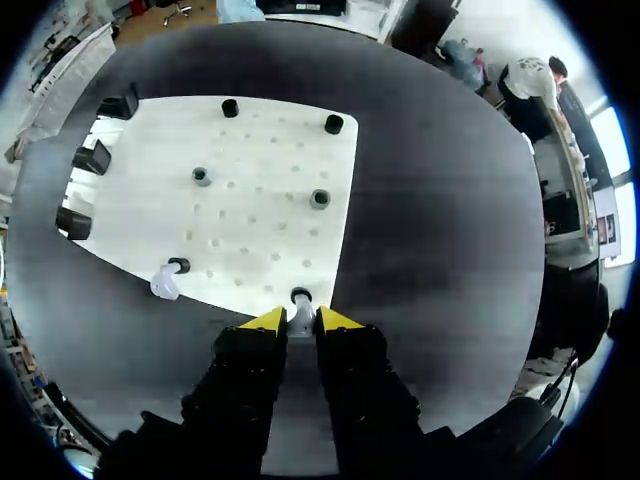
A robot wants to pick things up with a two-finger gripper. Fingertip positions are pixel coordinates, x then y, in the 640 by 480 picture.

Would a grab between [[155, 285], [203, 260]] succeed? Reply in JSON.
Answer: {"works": true}

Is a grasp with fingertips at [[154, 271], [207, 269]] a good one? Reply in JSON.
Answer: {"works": true}

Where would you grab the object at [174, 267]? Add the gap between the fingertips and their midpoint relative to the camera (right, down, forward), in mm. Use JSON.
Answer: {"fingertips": [[175, 240], [185, 311]], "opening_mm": 46, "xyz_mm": [-81, 27, 114]}

